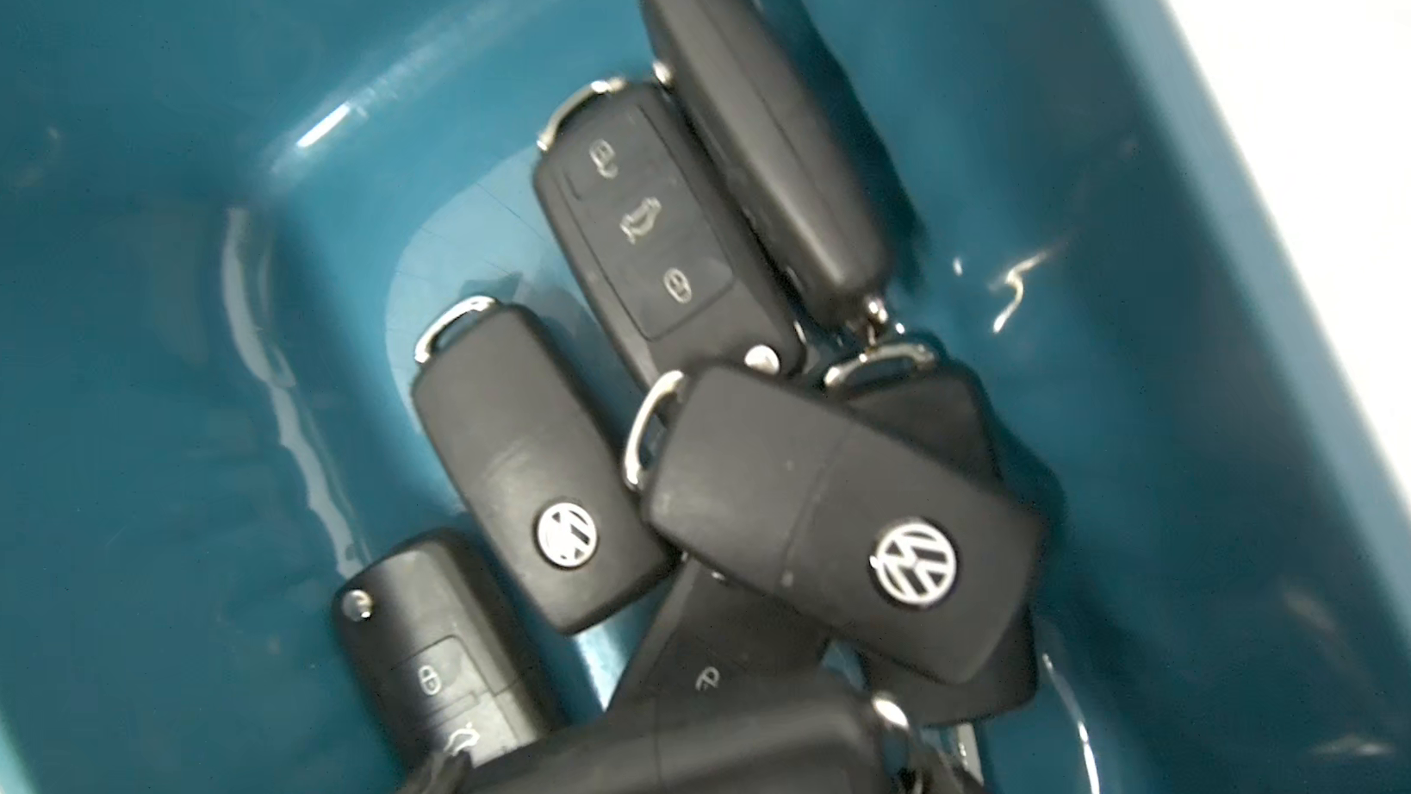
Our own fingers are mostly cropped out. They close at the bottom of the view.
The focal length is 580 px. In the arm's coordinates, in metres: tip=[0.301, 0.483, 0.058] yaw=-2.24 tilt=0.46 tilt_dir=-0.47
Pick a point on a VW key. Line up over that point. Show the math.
VW key: at (822, 511)
Where the gripper would land: (687, 787)
Gap right in the image ≈ 0.021 m
Gap up in the image ≈ 0.043 m
Image right, in the arm's axes = (cos(yaw), sin(yaw)) = (cos(-2.24), sin(-2.24)) = (-0.620, -0.784)
Image up, in the arm's axes = (-sin(yaw), cos(yaw)) = (0.784, -0.620)
Move = gap right × image right + gap up × image up = 0.021 × (-0.620, -0.784) + 0.043 × (0.784, -0.620) = (0.021, -0.043) m
New position = tip + move = (0.301, 0.483) + (0.021, -0.043) = (0.322, 0.440) m
Length of the move = √(0.021² + (-0.043)²) = 0.048 m
Lined up already (within 0.02 m)? 0.048 ≥ 0.02, so no
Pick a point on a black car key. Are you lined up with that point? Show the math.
Black car key: at (506, 415)
Where the gripper would land: (687, 787)
Gap right in the image ≈ -0.038 m
Gap up in the image ≈ 0.058 m
Image right, in the arm's axes = (cos(yaw), sin(yaw)) = (cos(-2.24), sin(-2.24)) = (-0.620, -0.784)
Image up, in the arm's axes = (-sin(yaw), cos(yaw)) = (0.784, -0.620)
Move = gap right × image right + gap up × image up = -0.038 × (-0.620, -0.784) + 0.058 × (0.784, -0.620) = (0.069, -0.006) m
New position = tip + move = (0.301, 0.483) + (0.069, -0.006) = (0.370, 0.477) m
Length of the move = √(0.069² + (-0.006)²) = 0.069 m
Lined up (within 0.02 m)? 0.069 ≥ 0.02, so no
